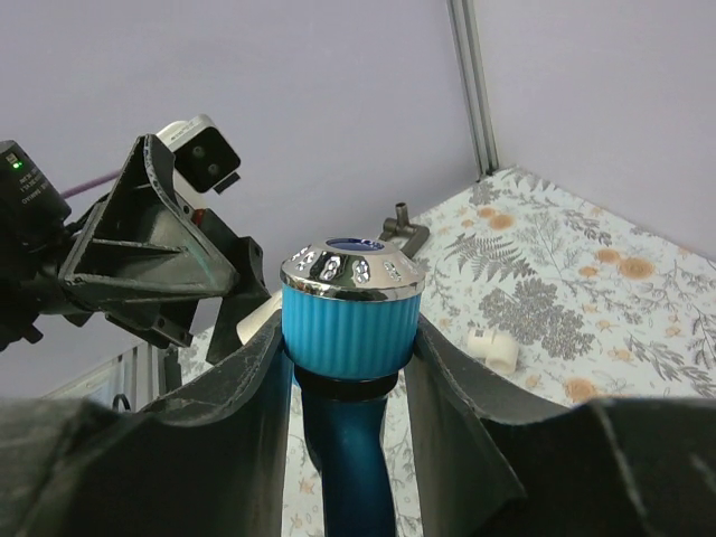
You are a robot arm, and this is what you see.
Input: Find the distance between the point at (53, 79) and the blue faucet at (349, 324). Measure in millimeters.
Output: approx. 658 mm
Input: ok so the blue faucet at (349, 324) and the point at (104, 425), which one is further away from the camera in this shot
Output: the blue faucet at (349, 324)
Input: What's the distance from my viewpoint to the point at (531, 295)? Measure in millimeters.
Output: approx. 591 mm
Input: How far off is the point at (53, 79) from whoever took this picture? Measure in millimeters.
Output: approx. 564 mm
